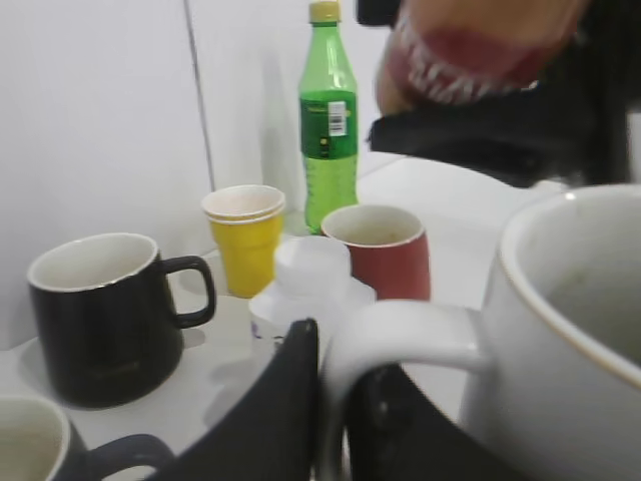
**Question:** Can you tell how far the point at (77, 39) is from the camera? (Unit: millimeters)
**Answer:** 380 millimeters

**Question:** Looking at this photo, what's the depth of the green bottle at (330, 120)? (Unit: millimeters)
**Answer:** 482 millimeters

**Question:** Is the point at (68, 343) nearer than 400 millimeters to the camera or not?
**Answer:** yes

**Question:** Distance of the point at (368, 341) from the lens? (Unit: millimeters)
**Answer:** 85 millimeters

**Question:** what depth is the point at (131, 134) at
(Unit: millimeters)
**Answer:** 430 millimeters

**Question:** Please report the distance between the lens and the point at (227, 325). (Unit: millimeters)
**Answer:** 399 millimeters

**Question:** Measure the green bottle at (330, 120) to the point at (68, 343), straight line. (Unit: millimeters)
**Answer:** 297 millimeters

